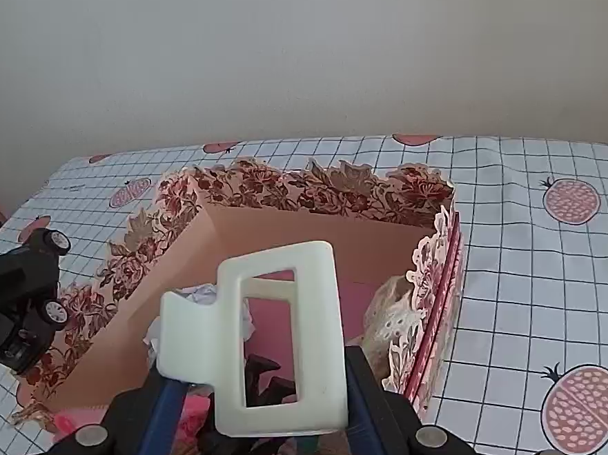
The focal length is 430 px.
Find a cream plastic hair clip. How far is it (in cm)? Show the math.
Pixel: (200, 338)
Edge pixels: (159, 349), (342, 335)
Size in pixels = sqrt((342 - 159)^2 + (349 - 335)^2) = 184 px
Actual size: about 4.6 cm
Depth = focal length * actual size / size in pixels = 430 * 4.6 / 184 = 10.7 cm
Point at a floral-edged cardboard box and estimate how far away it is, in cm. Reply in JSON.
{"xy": [388, 226], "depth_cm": 29.6}
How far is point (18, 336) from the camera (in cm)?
14.0
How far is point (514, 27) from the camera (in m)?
0.383
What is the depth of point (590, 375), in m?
0.219
